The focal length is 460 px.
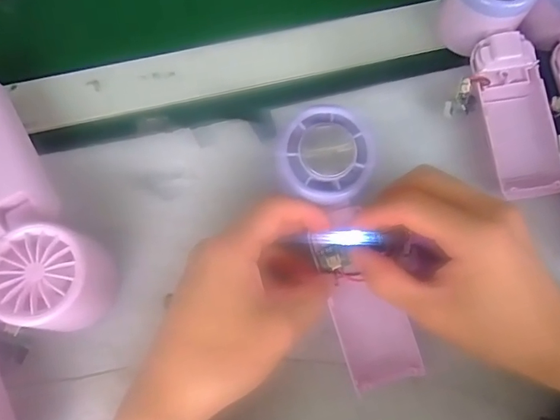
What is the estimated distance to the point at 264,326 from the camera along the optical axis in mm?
220

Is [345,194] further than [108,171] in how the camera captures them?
No

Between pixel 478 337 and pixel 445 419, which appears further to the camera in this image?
pixel 445 419

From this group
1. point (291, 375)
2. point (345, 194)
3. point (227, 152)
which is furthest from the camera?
point (227, 152)

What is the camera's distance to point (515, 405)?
0.269m

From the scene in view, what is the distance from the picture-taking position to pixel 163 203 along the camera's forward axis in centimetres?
29.9

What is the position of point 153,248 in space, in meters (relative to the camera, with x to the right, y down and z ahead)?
(-0.081, 0.025, 0.292)

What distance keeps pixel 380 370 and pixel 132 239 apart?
174 mm

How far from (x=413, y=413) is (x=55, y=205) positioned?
0.249m

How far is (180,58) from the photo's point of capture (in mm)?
335

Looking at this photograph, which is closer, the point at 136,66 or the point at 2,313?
the point at 2,313

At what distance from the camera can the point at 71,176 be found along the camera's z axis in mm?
284

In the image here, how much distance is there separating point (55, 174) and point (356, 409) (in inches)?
9.18

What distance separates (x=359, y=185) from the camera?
0.831 feet

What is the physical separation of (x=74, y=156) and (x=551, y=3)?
32.5 cm

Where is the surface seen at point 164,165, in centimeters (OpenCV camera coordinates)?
(-7.7, -3.0, 30.4)

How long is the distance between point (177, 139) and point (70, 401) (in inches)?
6.93

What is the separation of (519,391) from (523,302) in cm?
8.4

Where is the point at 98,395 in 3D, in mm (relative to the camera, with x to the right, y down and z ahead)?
(-109, 111, 273)

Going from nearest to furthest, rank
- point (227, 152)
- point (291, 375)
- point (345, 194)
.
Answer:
point (345, 194), point (291, 375), point (227, 152)

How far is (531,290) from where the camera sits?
0.714 feet

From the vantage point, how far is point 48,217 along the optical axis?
26.8cm

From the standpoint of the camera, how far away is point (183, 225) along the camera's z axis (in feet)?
0.980
